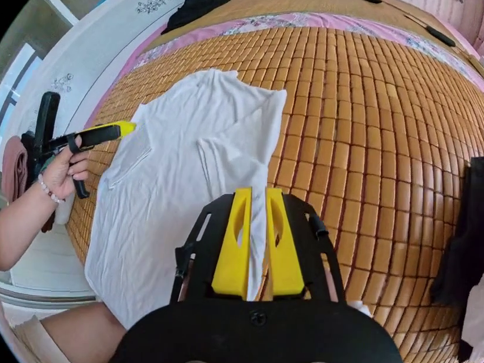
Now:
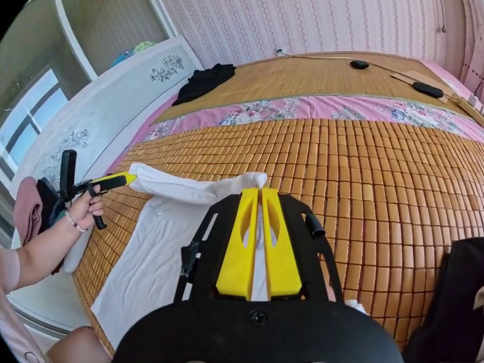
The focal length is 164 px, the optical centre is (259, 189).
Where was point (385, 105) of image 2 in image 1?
[400, 33]
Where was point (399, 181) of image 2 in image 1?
[418, 89]
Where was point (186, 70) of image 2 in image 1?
[176, 1]
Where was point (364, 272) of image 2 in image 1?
[398, 159]
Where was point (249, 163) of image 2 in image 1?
[260, 60]
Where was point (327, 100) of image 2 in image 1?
[340, 18]
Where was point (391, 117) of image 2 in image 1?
[406, 43]
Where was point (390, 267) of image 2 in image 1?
[421, 159]
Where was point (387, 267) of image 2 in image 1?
[418, 159]
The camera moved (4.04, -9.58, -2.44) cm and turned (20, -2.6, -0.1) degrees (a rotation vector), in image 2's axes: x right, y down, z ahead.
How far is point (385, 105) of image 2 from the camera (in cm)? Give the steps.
Match in image 1: (400, 33)
Lens distortion: too large to triangulate
Estimated depth: about 38.0 cm
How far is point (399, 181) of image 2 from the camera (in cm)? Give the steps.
Match in image 1: (418, 89)
Lens distortion: too large to triangulate
Estimated depth: about 24.2 cm
